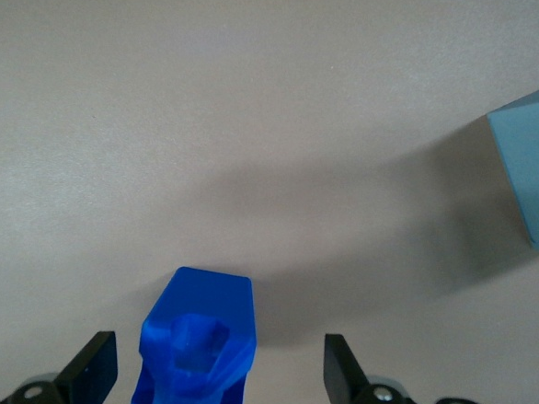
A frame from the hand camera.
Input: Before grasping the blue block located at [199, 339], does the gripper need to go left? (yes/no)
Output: yes
